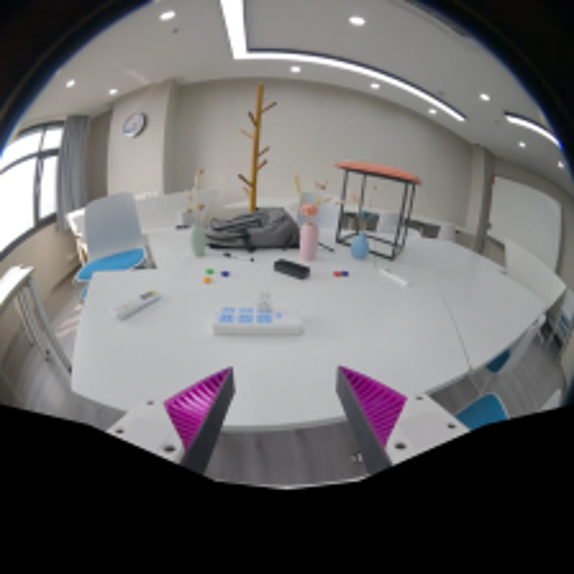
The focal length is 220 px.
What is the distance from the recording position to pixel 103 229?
1006mm

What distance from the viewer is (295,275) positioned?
2.615 ft

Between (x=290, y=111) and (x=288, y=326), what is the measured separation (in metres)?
3.095

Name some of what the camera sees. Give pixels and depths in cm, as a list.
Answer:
- white table [385,321]: 58.9 cm
- grey bag [249,231]: 100.2 cm
- wooden coat stand [254,142]: 130.3 cm
- red-framed side table [380,170]: 88.3 cm
- pink bottle [311,226]: 91.1 cm
- charger [265,301]: 54.0 cm

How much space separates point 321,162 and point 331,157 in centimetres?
17.3

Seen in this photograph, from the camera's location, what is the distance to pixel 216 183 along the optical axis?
2.722 meters

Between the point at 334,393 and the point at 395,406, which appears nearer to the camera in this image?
the point at 395,406

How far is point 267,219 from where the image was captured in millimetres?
1071

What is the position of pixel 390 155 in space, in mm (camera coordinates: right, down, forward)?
(1578, -2002, 2719)

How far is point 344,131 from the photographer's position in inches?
100.24

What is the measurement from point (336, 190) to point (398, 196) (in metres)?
1.053

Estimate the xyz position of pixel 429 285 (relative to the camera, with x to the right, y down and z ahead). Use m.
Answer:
(0.608, -0.002, 0.823)

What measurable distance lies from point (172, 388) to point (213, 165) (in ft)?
9.819

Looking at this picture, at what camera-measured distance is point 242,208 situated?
7.909ft

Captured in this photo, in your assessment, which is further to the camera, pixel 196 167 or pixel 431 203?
pixel 431 203

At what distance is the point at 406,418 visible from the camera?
0.079 meters

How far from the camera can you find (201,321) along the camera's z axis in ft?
1.782

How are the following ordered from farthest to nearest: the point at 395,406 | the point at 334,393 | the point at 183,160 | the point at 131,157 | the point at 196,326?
the point at 183,160
the point at 131,157
the point at 196,326
the point at 334,393
the point at 395,406
